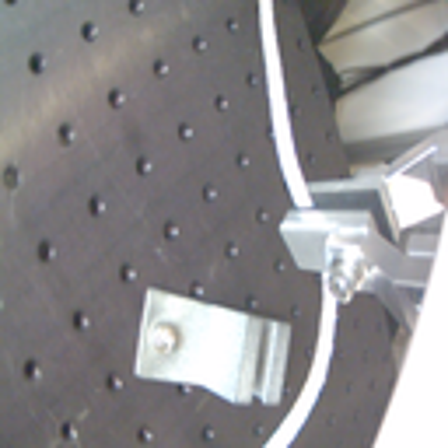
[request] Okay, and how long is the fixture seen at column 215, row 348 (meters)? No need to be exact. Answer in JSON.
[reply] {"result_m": 0.07}
